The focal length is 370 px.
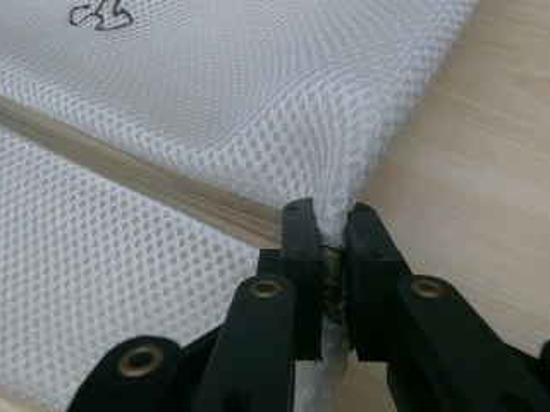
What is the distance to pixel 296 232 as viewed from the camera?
0.09 meters

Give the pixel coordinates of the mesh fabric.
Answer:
(188, 110)

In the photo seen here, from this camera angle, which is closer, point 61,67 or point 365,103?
point 365,103

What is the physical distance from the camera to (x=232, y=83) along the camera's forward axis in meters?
0.17

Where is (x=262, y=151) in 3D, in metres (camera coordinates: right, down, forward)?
(-0.004, -0.018, 0.121)

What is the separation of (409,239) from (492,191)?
0.04 metres

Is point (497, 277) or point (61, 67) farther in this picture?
point (61, 67)

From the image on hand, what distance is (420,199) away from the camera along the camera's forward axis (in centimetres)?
15.2

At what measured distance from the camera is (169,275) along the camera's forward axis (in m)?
0.12

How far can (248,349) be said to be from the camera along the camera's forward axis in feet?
0.18

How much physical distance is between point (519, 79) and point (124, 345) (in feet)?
0.64

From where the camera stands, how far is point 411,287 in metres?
0.07

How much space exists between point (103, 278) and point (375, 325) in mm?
97

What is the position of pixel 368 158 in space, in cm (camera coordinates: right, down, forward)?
(2.5, -1.2, 9.7)

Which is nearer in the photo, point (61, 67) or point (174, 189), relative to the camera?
point (174, 189)

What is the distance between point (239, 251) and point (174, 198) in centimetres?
4.6

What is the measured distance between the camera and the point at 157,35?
199mm

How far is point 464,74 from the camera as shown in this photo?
174 millimetres
